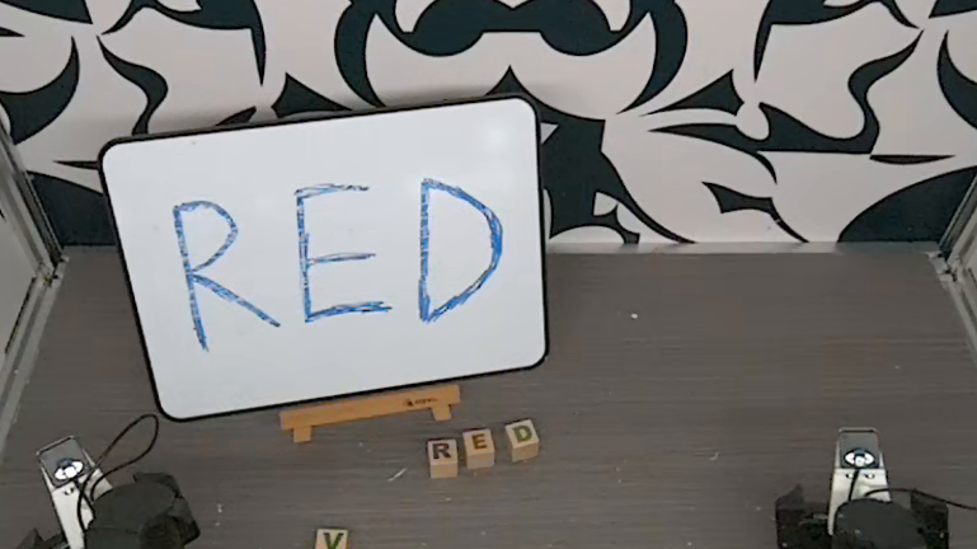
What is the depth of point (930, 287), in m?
1.231
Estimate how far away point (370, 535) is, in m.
0.977
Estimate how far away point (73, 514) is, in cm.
74.8
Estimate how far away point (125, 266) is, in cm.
92.6
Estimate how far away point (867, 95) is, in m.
1.108
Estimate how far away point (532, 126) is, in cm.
93.8
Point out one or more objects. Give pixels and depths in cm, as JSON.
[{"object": "white board reading RED", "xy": [304, 262], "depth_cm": 95.3}, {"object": "wooden board stand", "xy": [301, 421], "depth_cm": 100.2}]
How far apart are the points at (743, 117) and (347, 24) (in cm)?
46.9
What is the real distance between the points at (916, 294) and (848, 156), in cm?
21.3
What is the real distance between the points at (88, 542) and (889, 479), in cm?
63.3
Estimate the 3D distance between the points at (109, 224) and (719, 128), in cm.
69.7
